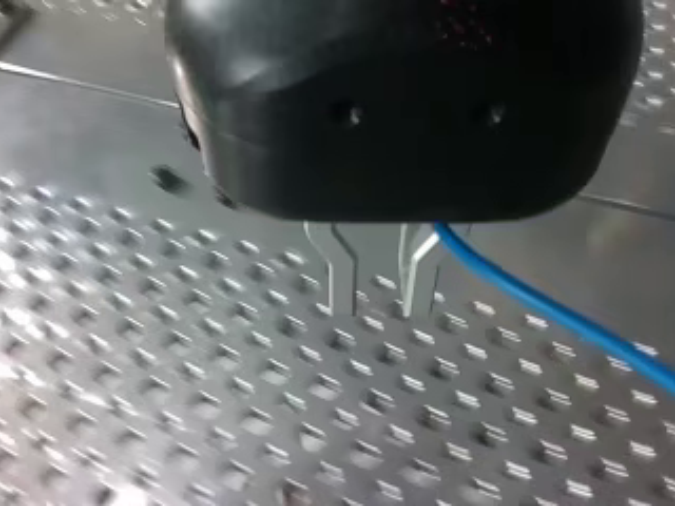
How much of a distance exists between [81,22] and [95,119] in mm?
81

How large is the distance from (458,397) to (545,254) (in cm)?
7.6

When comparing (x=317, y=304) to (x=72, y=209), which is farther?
(x=72, y=209)

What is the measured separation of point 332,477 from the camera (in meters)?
0.218

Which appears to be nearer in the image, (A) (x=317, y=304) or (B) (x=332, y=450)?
(B) (x=332, y=450)

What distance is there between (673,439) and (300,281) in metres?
0.148

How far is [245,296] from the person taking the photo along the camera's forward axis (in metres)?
0.260

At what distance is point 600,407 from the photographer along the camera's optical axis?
0.754 feet

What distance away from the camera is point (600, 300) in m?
0.255

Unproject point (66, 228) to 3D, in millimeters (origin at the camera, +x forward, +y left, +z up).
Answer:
(282, 119, 11)

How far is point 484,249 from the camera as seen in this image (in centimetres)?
27.1

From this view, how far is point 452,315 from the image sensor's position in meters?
0.253

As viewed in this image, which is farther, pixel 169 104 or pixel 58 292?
pixel 169 104

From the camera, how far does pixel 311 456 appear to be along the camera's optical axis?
0.728 ft

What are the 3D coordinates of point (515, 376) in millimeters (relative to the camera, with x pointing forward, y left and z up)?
(238, -66, -46)

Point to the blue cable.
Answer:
(593, 342)

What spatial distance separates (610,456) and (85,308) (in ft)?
0.672

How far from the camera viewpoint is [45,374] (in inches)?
9.55
